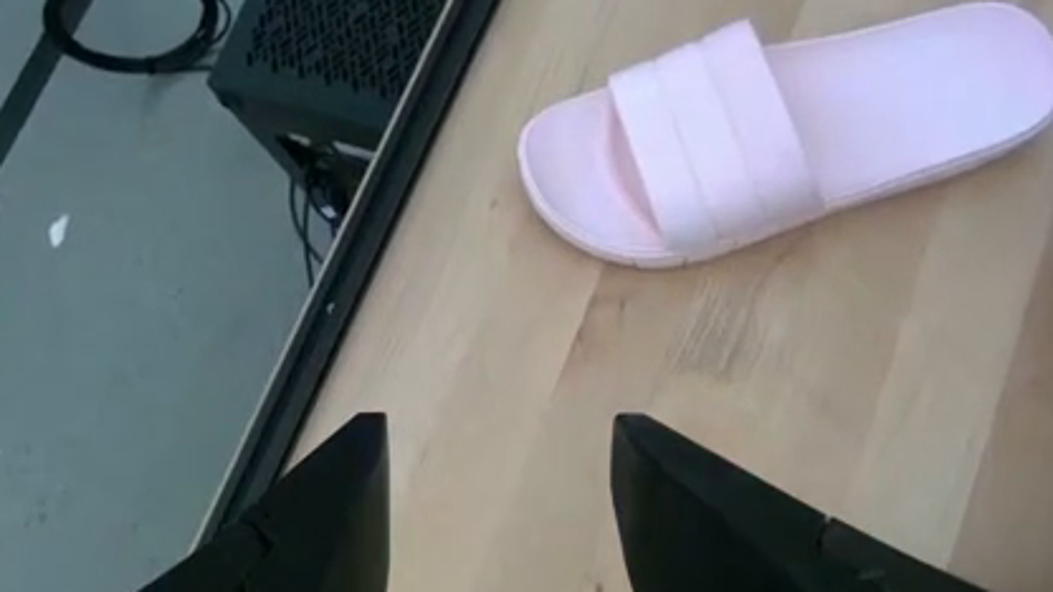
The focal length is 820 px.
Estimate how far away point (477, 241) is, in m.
0.437
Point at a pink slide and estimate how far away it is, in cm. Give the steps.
Position in the image: (737, 137)
Opposite edges: (534, 205), (1047, 30)
Apparent size = √((1047 - 534)² + (205 - 30)²) = 542 px
Physical size ≈ 24.7 cm
Distance from the camera = focal length · physical size / apparent size = 820 · 24.7 / 542 = 37.4 cm
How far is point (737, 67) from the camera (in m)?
0.366
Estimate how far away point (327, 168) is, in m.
0.956
